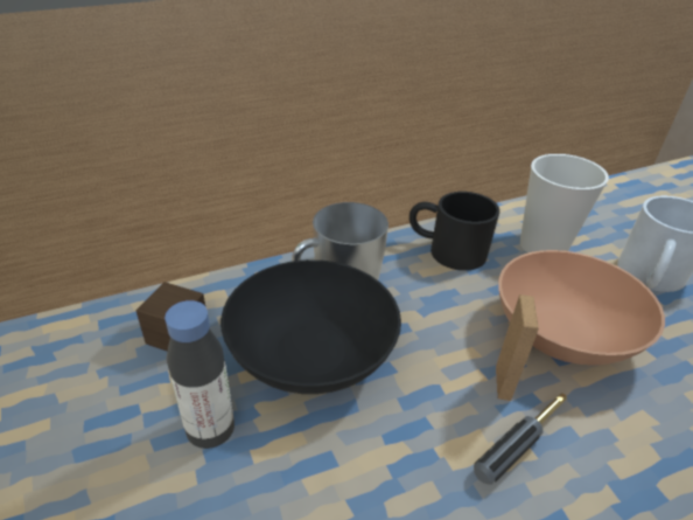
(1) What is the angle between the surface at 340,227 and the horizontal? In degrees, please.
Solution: 87
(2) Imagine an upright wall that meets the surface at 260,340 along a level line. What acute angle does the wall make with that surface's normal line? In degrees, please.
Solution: 32
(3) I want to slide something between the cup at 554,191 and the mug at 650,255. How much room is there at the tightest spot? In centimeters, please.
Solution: 4.8
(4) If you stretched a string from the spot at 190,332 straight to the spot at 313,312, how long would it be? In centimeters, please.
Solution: 21.6
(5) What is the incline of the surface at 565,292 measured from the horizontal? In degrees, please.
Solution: 41
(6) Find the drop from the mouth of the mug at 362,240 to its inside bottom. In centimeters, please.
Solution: 6.8
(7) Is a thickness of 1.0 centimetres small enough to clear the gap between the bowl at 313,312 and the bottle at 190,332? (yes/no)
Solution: yes
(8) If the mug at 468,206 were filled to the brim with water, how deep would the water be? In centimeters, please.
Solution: 6.1
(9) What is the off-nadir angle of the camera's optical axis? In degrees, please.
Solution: 52
